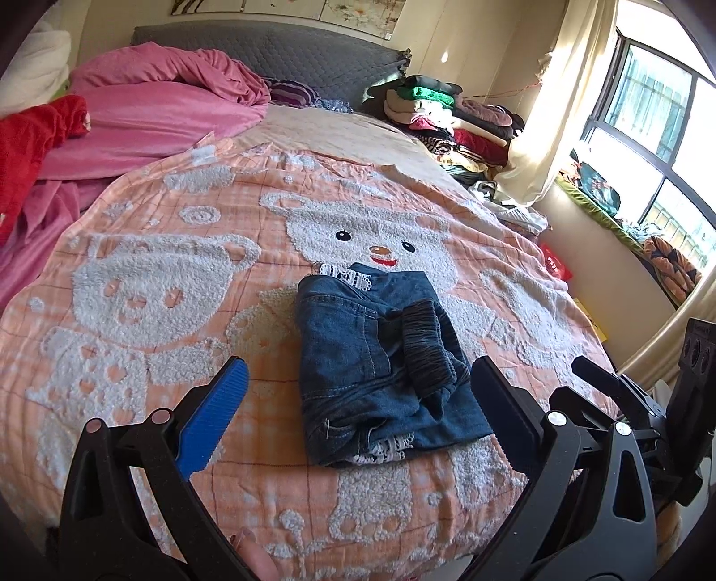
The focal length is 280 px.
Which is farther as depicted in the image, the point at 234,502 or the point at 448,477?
the point at 448,477

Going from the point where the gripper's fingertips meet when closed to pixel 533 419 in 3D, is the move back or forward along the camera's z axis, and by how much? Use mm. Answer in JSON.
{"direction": "back", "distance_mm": 67}

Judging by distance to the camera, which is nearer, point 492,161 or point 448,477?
point 448,477

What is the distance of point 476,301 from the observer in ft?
1.361

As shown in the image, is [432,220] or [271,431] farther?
[432,220]

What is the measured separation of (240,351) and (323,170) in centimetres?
52.3

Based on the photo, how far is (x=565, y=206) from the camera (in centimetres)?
143.9

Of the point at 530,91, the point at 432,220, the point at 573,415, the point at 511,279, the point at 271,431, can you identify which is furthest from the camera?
the point at 530,91

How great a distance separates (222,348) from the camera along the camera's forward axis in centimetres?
23.6

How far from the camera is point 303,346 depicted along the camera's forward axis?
221 mm

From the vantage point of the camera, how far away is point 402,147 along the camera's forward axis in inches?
43.57

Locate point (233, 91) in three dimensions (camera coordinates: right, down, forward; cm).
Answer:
(-38.7, -60.8, 64.2)

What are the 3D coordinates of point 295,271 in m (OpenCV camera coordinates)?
(-0.077, -0.018, 0.337)

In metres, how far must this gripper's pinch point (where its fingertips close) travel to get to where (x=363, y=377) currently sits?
0.080

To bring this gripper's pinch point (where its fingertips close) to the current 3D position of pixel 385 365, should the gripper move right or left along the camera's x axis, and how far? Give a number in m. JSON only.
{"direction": "right", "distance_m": 0.022}

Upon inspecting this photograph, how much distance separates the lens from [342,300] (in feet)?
0.837

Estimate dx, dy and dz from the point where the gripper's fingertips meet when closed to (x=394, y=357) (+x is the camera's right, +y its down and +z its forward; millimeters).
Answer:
(32, 26, 93)

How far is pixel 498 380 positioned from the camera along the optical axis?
8.6 centimetres

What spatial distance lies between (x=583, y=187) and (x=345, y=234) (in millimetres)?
2006

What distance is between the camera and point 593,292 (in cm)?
124.4

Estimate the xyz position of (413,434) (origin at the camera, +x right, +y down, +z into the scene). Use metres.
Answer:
(0.048, 0.127, 0.206)

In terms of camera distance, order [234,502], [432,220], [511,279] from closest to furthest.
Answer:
[234,502], [511,279], [432,220]

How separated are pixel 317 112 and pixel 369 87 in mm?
669

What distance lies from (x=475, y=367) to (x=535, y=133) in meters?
2.108

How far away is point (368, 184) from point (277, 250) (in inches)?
14.96

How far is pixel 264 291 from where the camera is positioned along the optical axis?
0.300 metres

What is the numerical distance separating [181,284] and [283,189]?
0.293m
